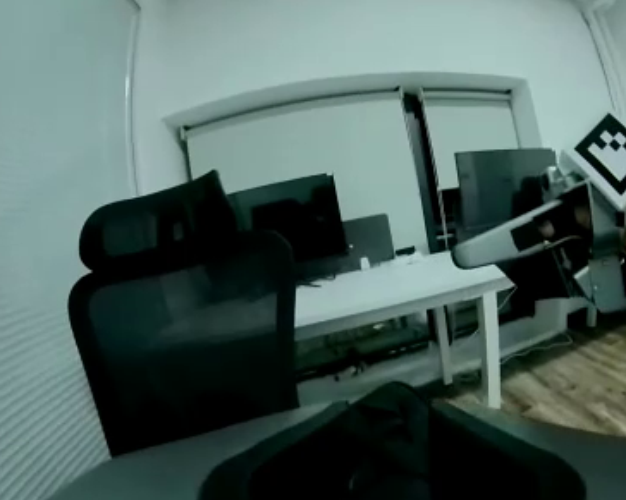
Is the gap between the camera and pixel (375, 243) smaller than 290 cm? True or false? true
